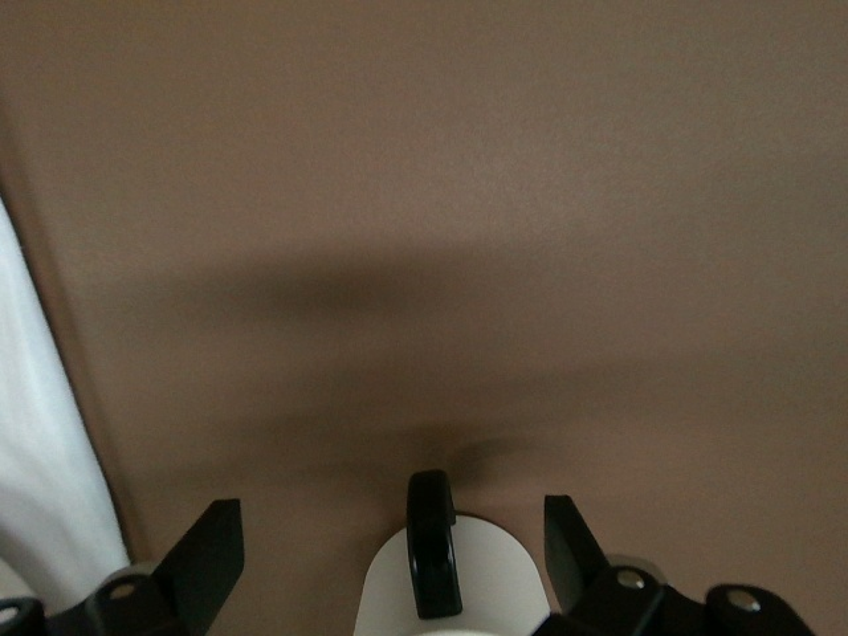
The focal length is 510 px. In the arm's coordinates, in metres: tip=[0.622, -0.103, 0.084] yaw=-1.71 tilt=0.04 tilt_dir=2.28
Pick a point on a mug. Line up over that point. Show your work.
Mug: pixel (494, 584)
Spot straight below the gripper: (408, 418)
Error right in the image ≈ 0.036 m
Error up in the image ≈ -0.049 m
Image right, in the arm's axes = (cos(yaw), sin(yaw)) = (cos(-1.71), sin(-1.71)) = (-0.139, -0.990)
Image up, in the arm's axes = (-sin(yaw), cos(yaw)) = (0.990, -0.139)
Move = error right · image right + error up · image up = 0.036 · (-0.139, -0.990) + (-0.049) · (0.990, -0.139) = (-0.054, -0.029) m
Goal = tip + move = (0.622, -0.103) + (-0.054, -0.029) = (0.568, -0.132) m
Length of the move = √((-0.054)² + (-0.029)²) = 0.061 m
Lined up already (within 0.02 m)? 0.061 ≥ 0.02, so no
